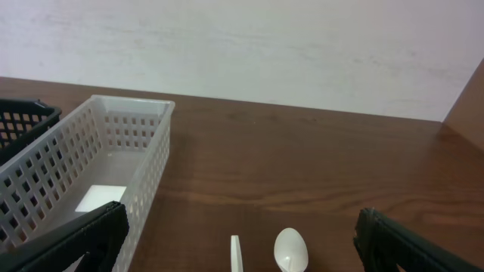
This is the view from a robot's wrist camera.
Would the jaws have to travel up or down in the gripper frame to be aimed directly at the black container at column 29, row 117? Down
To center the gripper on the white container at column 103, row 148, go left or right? Left
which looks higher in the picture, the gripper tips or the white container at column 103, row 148 The white container at column 103, row 148
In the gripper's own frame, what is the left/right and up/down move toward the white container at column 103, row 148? Left 21.8 cm, down 10.9 cm
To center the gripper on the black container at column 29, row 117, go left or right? Left
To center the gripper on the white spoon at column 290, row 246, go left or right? Right
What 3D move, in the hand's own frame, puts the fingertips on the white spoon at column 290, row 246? Right 5.6 cm, down 15.7 cm, forward 12.7 cm
